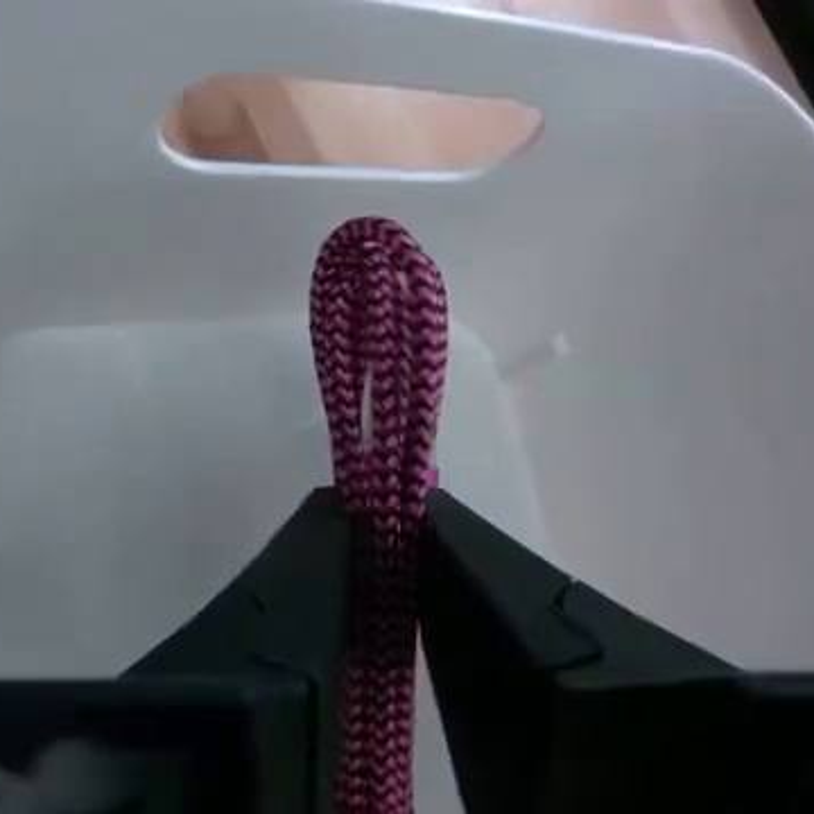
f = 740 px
Prompt: Is the white bin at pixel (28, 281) left or right of the gripper, and by how much? I need it in millimetres. No need to be exact.
Response: 57 mm left

Prompt: on the wrist cam picture how far up or down is the white bin from where the fingers aim
I need it in millimetres. No need to be exact.
Response: 33 mm up

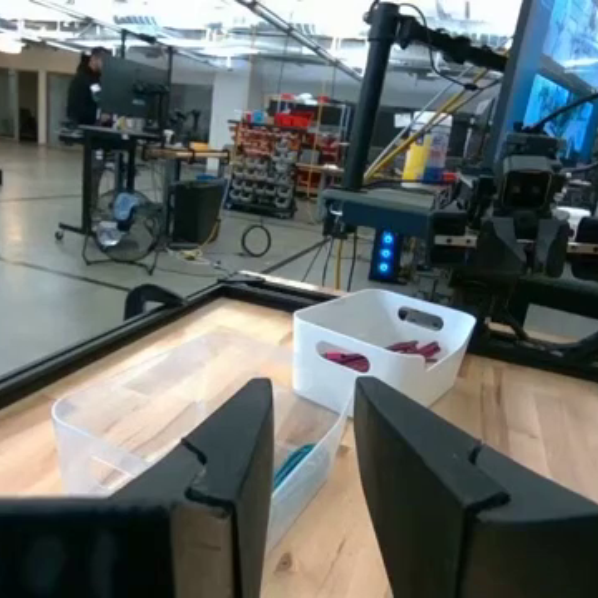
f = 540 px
Prompt: Is the white plastic bin at pixel (125, 417) left or right of the gripper, and by how much? I need it in millimetres. No need to be exact.
Response: 116 mm left

Prompt: on the wrist cam picture how far up or down is the white plastic bin at pixel (125, 417) from where the fingers aim
I need it in millimetres. No need to be exact.
Response: 163 mm down

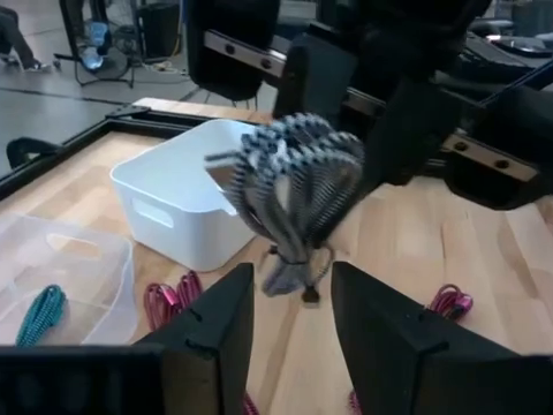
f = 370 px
Prompt: Is the white plastic bin at pixel (187, 224) left or right of the gripper, and by how much? I need it in millimetres. No need to be exact.
Response: 76 mm left

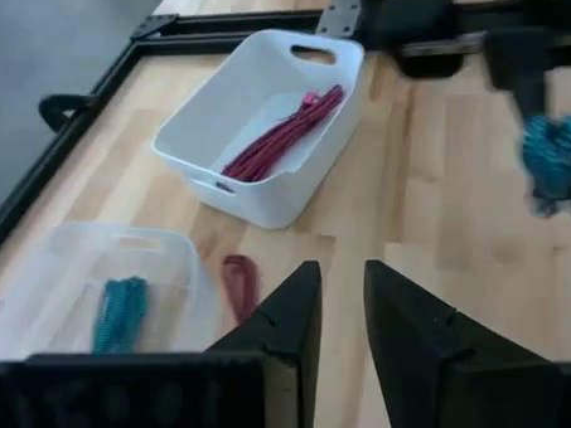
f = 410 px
Prompt: Is the white plastic bin at pixel (248, 96) left or right of the gripper, and by how much? I need it in millimetres. No need to be exact.
Response: 76 mm left

